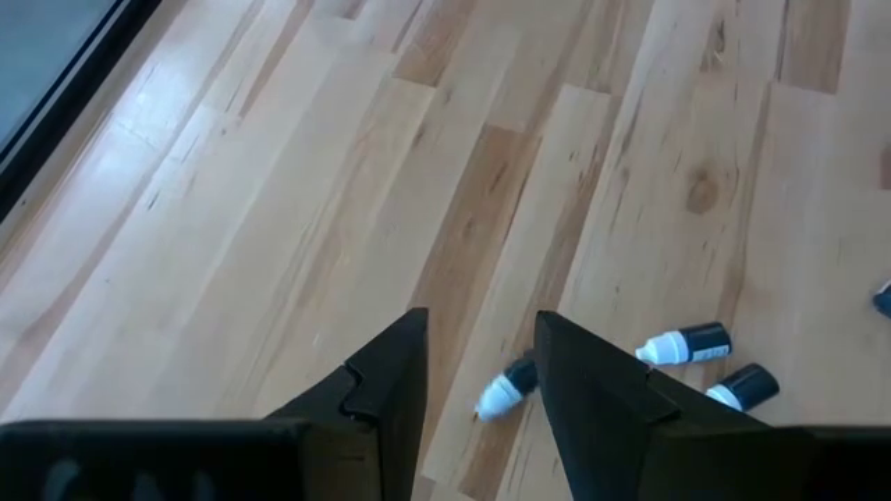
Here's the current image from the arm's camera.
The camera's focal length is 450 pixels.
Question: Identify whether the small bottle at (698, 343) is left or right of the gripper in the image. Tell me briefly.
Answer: right

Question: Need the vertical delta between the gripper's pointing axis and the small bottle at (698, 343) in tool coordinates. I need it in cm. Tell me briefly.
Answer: That's 7.5 cm down, gripper frame.

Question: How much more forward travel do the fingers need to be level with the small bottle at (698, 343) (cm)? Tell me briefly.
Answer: Still 12.0 cm.

